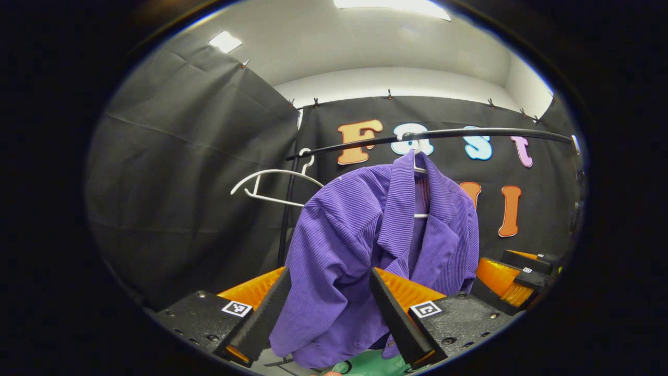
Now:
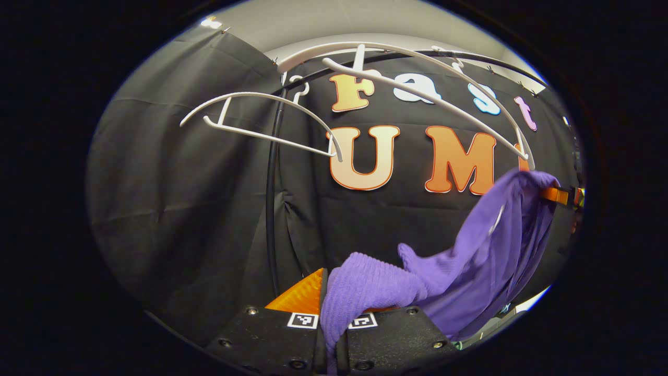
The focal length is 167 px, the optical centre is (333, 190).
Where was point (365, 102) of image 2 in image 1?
[365, 156]
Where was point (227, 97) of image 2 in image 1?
[258, 175]
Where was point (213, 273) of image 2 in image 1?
[226, 284]
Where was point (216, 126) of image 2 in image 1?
[252, 195]
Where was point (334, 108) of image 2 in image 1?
[339, 161]
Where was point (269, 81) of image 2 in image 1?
[286, 124]
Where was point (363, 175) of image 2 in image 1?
hidden
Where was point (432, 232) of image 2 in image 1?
hidden
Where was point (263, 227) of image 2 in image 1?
[273, 254]
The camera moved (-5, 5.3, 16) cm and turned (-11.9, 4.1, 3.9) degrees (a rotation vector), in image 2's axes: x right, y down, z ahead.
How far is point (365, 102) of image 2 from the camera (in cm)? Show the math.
In image 1: (365, 156)
Lens distortion: too large to triangulate
Depth by eye ≈ 64.8 cm
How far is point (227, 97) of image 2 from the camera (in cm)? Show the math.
In image 1: (258, 175)
Lens distortion: too large to triangulate
Depth by eye ≈ 16.3 cm
